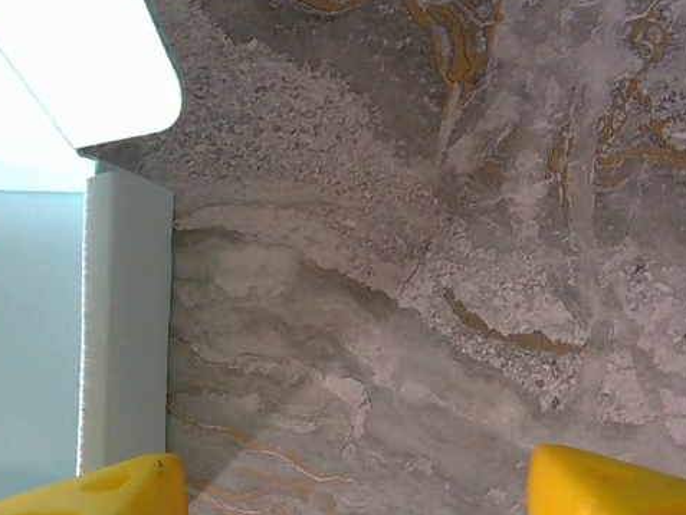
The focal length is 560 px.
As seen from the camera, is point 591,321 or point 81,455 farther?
point 591,321

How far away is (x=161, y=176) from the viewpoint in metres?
0.165

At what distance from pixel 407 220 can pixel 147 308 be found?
0.241 ft

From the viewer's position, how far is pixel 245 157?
0.530 ft

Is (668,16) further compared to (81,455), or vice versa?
(668,16)

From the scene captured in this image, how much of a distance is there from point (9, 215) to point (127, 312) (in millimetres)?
66

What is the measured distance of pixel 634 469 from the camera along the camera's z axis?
3.13 inches

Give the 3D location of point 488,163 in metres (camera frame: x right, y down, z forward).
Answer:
(0.040, -0.026, 0.153)

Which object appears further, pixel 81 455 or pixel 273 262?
pixel 273 262

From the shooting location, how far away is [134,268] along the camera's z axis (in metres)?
0.137

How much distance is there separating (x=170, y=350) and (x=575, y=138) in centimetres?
12.9

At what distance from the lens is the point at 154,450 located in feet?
0.511

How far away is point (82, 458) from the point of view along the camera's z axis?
0.122m

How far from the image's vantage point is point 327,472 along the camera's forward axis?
159 mm

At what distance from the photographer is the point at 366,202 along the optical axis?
0.158 metres

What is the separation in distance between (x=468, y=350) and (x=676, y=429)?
0.059 meters

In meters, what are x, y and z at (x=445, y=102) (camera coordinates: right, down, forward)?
(0.028, -0.043, 0.155)

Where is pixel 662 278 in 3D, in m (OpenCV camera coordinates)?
(0.085, 0.006, 0.148)

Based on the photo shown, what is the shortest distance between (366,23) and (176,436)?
0.131m

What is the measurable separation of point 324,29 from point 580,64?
71 millimetres

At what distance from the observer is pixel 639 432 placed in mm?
149
